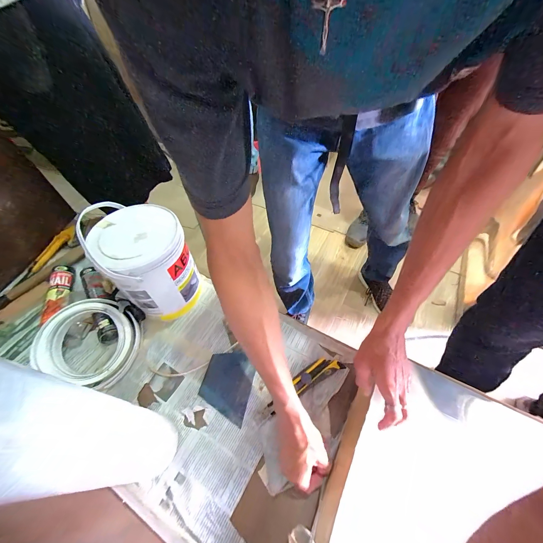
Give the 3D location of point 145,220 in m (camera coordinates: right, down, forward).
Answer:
(-0.247, -0.101, 0.495)

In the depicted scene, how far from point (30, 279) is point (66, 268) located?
10.0 cm

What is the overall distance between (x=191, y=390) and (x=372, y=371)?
13.58 inches

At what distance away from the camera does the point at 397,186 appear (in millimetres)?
594

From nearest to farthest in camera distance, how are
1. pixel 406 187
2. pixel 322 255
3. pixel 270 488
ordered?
pixel 270 488 < pixel 406 187 < pixel 322 255

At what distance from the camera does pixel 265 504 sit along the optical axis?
403mm

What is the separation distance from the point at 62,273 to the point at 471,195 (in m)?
0.808

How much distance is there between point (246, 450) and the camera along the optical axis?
441 millimetres

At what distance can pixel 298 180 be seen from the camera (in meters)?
0.508

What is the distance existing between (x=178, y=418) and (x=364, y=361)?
0.355m

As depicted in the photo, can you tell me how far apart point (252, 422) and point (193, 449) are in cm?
10.8

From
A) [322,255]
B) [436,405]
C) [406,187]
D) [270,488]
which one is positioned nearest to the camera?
[270,488]

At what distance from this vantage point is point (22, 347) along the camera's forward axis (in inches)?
21.79

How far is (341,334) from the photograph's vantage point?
981 millimetres

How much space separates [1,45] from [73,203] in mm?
467

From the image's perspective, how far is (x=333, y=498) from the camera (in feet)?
1.190

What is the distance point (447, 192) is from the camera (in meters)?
0.281

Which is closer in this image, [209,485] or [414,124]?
[209,485]

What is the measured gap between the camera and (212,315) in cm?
59.9

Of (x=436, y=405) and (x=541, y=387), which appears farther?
(x=541, y=387)

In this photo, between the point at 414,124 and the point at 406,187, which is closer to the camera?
the point at 414,124

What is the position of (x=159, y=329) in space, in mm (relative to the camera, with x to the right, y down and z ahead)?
(-260, 135, 583)

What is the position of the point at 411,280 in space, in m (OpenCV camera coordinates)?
(0.182, 0.011, 0.327)
